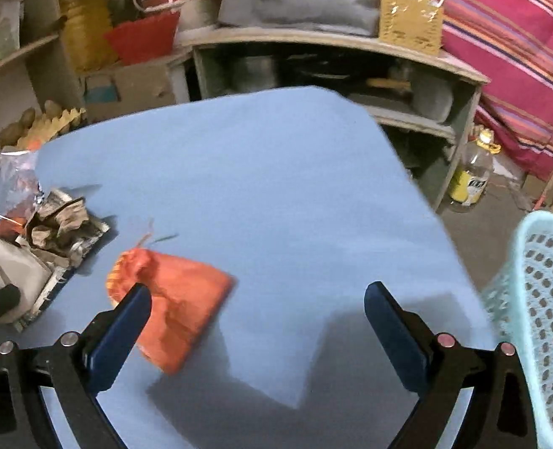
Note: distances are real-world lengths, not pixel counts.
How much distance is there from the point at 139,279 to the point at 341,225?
0.140 m

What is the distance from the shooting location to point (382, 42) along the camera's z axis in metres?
0.459

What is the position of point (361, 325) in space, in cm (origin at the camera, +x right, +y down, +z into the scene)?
(4.9, 5.7, 13.4)

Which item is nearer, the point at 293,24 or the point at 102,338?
the point at 102,338

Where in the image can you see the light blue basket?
(546, 323)

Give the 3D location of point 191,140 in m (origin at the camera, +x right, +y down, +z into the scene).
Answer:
(-0.091, -0.091, 0.263)

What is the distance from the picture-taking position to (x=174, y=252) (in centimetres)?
17.0

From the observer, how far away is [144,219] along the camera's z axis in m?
0.190

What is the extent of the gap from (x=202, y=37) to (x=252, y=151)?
1.649ft

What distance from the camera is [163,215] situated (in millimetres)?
193

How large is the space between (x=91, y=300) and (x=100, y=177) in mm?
148

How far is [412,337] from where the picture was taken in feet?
0.234

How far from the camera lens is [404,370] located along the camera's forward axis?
71mm

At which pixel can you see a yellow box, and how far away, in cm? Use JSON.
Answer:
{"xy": [411, 25], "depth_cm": 39.8}

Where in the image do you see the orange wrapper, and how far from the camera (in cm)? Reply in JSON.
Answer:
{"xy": [175, 302], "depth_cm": 13.2}

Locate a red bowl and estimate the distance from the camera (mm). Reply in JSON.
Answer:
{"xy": [141, 37], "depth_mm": 466}

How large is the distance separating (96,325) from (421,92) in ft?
2.641

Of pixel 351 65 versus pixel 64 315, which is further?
pixel 351 65

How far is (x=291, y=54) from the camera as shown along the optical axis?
631mm

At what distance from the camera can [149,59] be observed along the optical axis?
52.0cm

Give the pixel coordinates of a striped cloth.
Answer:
[517, 37]

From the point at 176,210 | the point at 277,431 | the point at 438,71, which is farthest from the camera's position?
the point at 438,71

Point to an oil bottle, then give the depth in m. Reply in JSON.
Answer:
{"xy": [469, 177], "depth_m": 0.746}
